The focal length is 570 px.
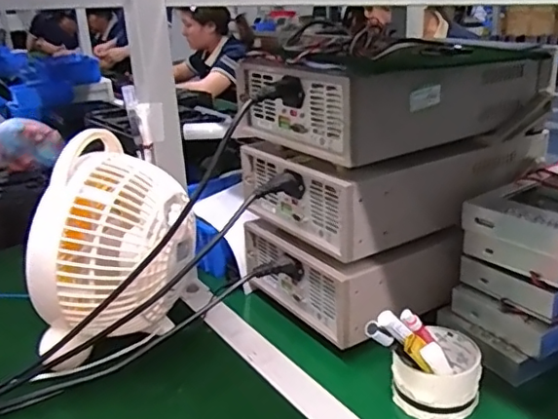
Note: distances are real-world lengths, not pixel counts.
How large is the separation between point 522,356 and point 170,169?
1.591ft

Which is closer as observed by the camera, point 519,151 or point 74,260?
point 74,260

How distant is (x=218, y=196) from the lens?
916 millimetres

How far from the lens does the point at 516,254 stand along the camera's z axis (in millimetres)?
594

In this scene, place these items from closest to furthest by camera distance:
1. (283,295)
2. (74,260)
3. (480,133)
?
(74,260), (480,133), (283,295)

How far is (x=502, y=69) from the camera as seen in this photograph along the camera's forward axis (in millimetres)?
651

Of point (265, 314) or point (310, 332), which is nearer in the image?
point (310, 332)

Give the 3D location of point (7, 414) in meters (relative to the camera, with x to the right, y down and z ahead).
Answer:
(-0.277, 0.209, 0.589)

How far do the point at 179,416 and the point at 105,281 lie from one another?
15.8cm

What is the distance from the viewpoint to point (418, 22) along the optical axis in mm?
964

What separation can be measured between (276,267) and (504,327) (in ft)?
0.87

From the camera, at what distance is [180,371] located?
643 millimetres

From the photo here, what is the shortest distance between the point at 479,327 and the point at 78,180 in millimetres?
471

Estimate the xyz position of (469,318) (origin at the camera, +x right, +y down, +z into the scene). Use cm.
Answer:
(22.0, 12.5, 64.8)

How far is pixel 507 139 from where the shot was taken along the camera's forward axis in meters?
0.68

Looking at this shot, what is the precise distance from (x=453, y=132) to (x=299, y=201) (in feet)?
0.63

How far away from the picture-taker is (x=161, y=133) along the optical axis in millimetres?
747

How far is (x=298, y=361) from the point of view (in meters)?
0.69

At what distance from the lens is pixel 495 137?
0.67 metres

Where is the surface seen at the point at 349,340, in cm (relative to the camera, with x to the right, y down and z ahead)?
(7.9, 14.7, 63.4)

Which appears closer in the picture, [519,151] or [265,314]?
[519,151]

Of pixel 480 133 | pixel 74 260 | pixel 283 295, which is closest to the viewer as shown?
pixel 74 260

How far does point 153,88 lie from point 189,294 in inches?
11.47
